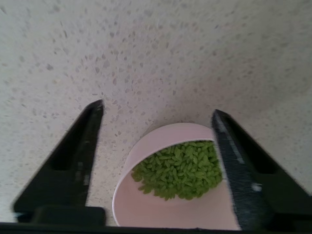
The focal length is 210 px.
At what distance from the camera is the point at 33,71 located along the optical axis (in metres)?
0.147

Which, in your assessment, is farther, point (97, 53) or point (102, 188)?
point (102, 188)

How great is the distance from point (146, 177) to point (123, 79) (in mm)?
92

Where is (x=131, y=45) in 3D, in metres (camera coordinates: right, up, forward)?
(-0.018, 0.052, 0.153)

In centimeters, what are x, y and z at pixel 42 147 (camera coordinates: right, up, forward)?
(-9.7, -2.6, 17.3)

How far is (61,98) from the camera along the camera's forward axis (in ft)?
0.520

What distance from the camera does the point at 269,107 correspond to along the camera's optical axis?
20.0 cm

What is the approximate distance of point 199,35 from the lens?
16.0 centimetres

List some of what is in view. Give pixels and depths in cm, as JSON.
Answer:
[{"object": "bowl", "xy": [157, 139], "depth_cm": 15.9}]

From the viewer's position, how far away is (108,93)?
0.165 m

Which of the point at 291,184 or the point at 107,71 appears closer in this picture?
the point at 291,184

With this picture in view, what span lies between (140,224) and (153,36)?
0.156 m

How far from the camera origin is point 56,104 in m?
0.159

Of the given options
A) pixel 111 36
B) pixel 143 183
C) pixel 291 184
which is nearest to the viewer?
pixel 291 184

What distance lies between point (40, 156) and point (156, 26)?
0.144 metres

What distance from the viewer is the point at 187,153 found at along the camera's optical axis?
0.598 feet

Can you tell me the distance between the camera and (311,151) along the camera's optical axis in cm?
23.4

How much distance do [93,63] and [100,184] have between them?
0.117 m
